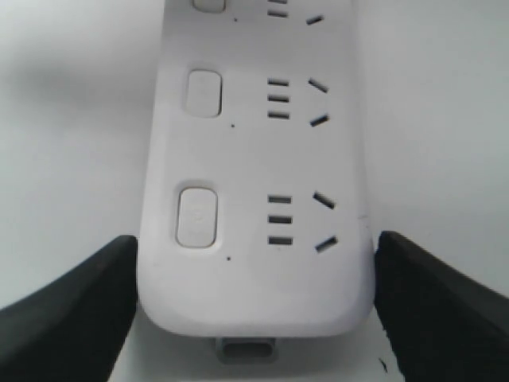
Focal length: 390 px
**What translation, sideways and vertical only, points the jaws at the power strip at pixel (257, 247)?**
0 mm left, 11 mm up

